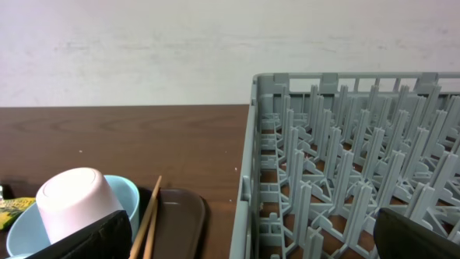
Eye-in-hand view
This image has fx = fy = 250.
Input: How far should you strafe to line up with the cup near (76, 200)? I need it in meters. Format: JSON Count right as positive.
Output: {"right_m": -0.156}
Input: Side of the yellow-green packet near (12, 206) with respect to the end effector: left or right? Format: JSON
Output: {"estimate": "left"}
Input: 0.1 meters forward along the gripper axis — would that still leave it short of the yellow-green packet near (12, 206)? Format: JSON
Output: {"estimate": true}
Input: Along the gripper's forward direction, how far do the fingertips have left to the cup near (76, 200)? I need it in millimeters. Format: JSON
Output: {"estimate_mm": 112}
